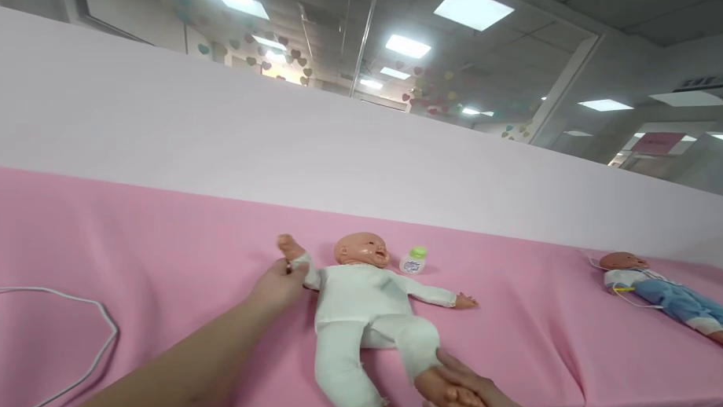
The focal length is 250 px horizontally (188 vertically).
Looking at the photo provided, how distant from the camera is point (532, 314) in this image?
50.3cm

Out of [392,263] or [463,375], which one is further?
[392,263]

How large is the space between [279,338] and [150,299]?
0.24 metres

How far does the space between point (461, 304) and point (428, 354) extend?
0.28 meters

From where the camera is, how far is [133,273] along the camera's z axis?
1.517ft

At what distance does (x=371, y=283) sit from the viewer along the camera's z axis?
0.44m

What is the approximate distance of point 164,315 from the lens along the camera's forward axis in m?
0.36

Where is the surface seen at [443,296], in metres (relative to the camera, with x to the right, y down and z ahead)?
(0.168, 0.251, 0.472)

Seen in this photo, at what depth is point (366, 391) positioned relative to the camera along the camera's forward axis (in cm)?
24.7

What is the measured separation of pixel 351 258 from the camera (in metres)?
0.51

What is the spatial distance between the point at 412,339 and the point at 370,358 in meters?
0.13

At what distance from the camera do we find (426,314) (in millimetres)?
454

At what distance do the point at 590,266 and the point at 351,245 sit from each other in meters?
1.07

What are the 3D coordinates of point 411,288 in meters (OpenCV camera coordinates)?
(0.101, 0.227, 0.473)

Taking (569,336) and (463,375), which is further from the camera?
(569,336)

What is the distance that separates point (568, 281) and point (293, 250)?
0.86 meters

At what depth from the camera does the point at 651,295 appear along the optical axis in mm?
723

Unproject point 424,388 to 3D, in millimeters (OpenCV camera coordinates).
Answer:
(65, 253, 221)

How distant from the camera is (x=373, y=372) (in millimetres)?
318

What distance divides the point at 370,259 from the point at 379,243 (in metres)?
0.06
